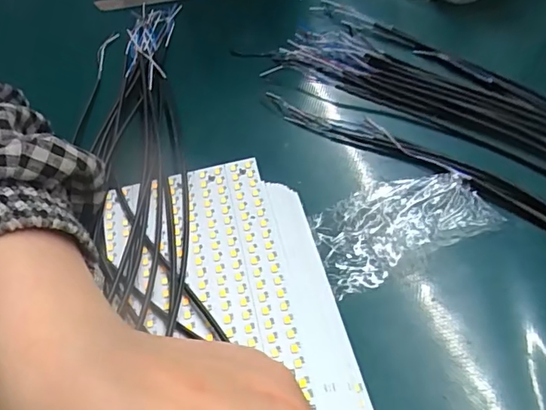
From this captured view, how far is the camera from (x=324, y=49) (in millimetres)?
360

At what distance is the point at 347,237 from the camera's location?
272mm

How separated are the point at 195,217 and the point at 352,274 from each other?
8.8 cm

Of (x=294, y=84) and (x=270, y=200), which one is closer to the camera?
(x=270, y=200)

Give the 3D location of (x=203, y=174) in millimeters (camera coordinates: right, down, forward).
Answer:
(-39, -17, 281)

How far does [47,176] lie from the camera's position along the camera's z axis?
0.21m

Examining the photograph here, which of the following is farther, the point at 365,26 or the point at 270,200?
the point at 365,26

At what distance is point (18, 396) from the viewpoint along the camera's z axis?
14.2cm

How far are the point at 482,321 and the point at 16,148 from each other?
22.4 centimetres

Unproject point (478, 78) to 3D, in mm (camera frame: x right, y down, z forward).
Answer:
(131, -80, 323)

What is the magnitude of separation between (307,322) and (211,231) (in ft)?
0.23

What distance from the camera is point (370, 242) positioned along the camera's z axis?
0.890 ft

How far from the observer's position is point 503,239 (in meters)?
0.26

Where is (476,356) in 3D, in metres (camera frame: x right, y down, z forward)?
(0.093, 0.069, 0.231)

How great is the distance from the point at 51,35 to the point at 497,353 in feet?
1.54

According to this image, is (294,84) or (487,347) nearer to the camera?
(487,347)

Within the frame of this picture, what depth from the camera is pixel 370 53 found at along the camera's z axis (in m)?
0.35

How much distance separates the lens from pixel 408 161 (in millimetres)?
304

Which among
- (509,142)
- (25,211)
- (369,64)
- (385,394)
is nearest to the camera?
(25,211)

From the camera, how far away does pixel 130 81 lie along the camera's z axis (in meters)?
0.35

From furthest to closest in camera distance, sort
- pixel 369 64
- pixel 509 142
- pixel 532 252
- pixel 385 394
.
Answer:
pixel 369 64, pixel 509 142, pixel 532 252, pixel 385 394

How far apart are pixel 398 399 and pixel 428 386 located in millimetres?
15
